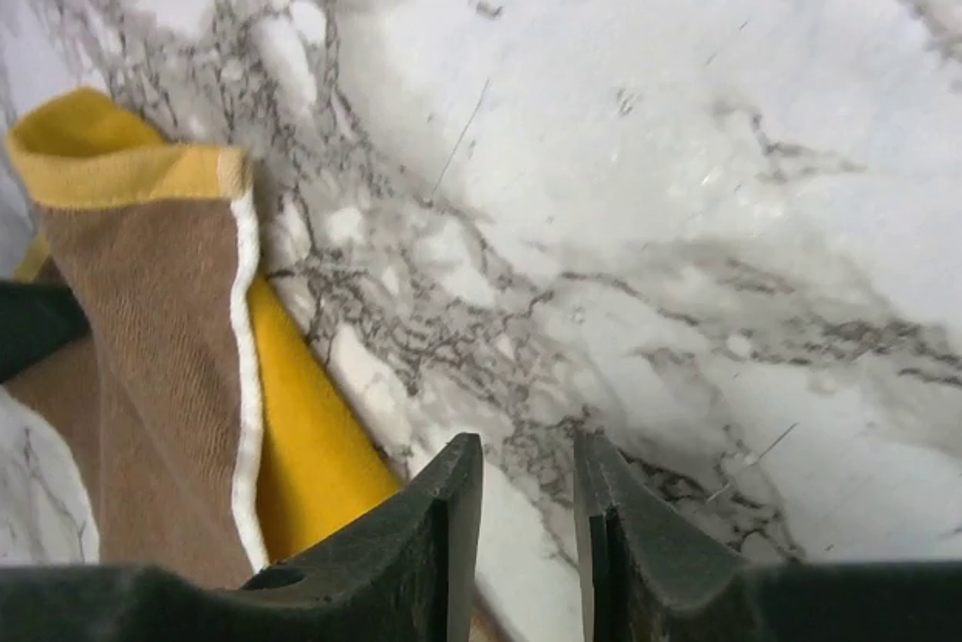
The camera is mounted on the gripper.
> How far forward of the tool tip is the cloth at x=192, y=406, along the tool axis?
4.3 cm
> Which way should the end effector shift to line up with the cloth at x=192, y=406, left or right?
Left
